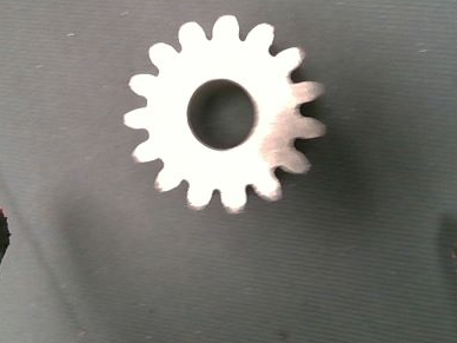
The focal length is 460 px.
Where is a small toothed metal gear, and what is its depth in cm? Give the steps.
Pixel: (225, 57)
Endpoints: (146, 105), (321, 122)
Apparent size = √((321 − 146)² + (122 − 105)²) = 176 px
True size ≈ 3.7 cm
Depth = focal length × true size ÷ apparent size = 460 × 3.7 ÷ 176 = 9.7 cm
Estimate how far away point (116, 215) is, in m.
0.124
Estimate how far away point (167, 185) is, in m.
0.100
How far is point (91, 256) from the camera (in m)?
0.126
